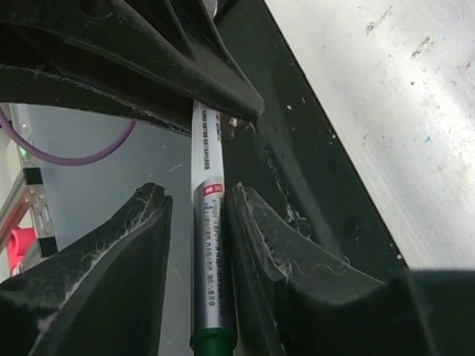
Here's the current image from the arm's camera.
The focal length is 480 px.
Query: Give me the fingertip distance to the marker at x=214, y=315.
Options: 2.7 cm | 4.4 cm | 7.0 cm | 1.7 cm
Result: 4.4 cm
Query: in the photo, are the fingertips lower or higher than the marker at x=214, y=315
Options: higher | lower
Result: higher
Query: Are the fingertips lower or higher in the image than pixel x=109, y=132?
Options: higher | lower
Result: lower
